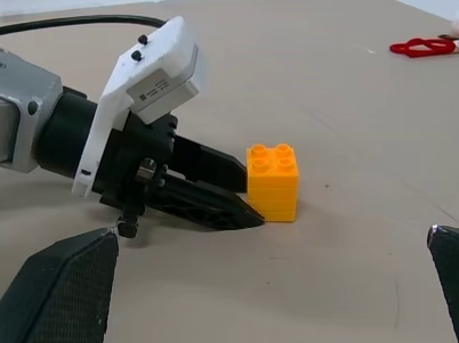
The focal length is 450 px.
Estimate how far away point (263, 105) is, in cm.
42.3
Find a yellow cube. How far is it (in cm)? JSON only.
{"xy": [273, 182], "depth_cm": 27.5}
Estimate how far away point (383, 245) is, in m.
0.28
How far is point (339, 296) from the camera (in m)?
0.24
